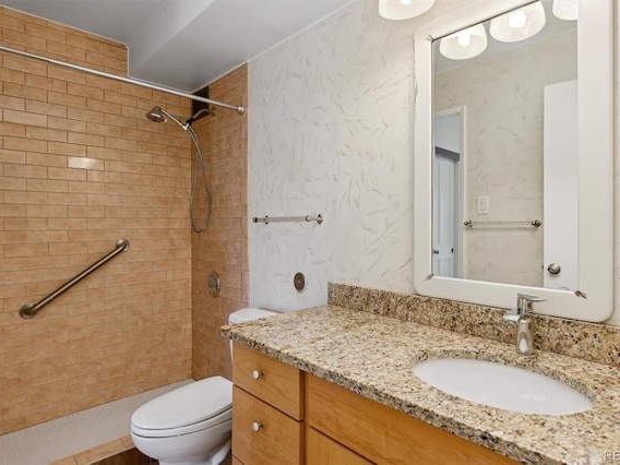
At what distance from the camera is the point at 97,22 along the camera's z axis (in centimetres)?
222

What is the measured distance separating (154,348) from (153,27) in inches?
80.6

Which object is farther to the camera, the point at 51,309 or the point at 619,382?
the point at 51,309

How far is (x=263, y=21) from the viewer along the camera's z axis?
1.81 meters

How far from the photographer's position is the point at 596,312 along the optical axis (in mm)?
946

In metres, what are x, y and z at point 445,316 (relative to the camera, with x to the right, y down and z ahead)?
(0.47, 0.29, 1.25)

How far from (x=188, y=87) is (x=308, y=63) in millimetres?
1273

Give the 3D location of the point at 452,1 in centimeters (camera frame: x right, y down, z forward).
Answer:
(50, -81, 128)

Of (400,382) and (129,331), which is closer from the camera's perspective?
(400,382)

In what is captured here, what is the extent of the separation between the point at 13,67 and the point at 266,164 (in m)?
1.48

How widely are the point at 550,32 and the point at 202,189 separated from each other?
2.21 meters

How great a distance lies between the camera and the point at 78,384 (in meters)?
2.32

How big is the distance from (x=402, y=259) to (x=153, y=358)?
2.02m

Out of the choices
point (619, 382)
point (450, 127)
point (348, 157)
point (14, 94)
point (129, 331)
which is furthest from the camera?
point (129, 331)

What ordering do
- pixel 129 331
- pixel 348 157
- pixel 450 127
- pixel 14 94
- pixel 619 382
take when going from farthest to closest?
pixel 129 331 > pixel 14 94 > pixel 348 157 > pixel 450 127 > pixel 619 382

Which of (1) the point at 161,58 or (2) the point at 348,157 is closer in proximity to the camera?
(2) the point at 348,157

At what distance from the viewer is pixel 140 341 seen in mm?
2553

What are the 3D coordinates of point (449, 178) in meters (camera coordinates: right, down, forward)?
(0.50, -0.19, 1.30)

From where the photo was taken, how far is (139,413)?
63.5 inches

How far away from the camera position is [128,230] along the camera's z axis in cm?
251

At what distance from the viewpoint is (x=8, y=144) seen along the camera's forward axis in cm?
209

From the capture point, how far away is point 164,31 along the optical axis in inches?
80.6

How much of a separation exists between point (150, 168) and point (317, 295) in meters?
1.58
